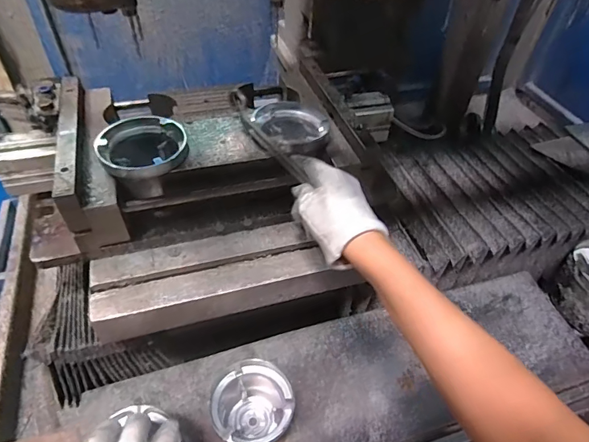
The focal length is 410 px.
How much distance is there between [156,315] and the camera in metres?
0.446

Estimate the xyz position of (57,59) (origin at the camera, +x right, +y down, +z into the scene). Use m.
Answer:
(-0.496, -0.336, 0.903)

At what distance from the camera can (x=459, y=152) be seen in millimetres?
783

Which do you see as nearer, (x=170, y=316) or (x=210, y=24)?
(x=170, y=316)

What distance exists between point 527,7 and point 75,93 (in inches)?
34.59

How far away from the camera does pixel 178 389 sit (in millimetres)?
527

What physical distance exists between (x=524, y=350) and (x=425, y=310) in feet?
1.174

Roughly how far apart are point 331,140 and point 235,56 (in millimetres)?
625

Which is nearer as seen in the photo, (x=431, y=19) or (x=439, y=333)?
(x=439, y=333)

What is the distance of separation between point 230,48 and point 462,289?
761 millimetres

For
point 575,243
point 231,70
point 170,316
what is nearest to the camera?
point 170,316

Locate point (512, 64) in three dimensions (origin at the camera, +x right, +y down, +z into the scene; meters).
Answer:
(0.674, -0.481, 1.273)

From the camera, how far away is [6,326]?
64.7 cm

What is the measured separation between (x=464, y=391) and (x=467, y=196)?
1.382 feet

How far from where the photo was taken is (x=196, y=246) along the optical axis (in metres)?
0.485

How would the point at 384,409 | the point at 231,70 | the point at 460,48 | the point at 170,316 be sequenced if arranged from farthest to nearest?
1. the point at 231,70
2. the point at 460,48
3. the point at 384,409
4. the point at 170,316

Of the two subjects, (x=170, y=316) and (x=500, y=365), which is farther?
(x=170, y=316)

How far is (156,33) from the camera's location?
36.96 inches

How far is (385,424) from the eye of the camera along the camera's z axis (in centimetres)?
50.7

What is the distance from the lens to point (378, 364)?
21.83 inches

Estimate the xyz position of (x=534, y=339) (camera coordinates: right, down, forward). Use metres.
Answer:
(0.362, 0.179, 0.601)

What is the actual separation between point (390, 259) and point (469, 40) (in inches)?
30.90

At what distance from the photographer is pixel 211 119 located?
52.6cm
